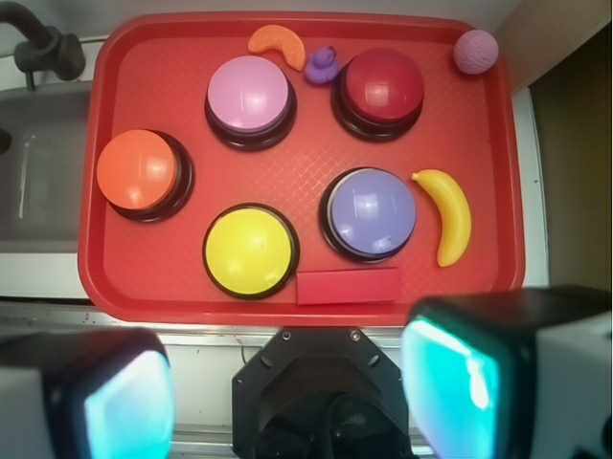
What's the depth of pixel column 570, row 129 in this frame? Tell me briefly.
26.4 centimetres, roughly.

Has pixel column 465, row 195 got more than 14 centimetres of space between it and the camera? Reply YES or NO.
YES

Can you tell how far pixel column 145, row 27 is from the camera? Answer in a sentence.
It's about 29.7 centimetres away.

Looking at this photo, what's the depth of pixel column 25, row 82? Tell me briefly.
Depth: 30.6 centimetres.

If I drew a straight line from pixel column 53, row 273 to pixel column 25, row 82, how long would it be? Answer in a sentence.
The distance is about 20.8 centimetres.

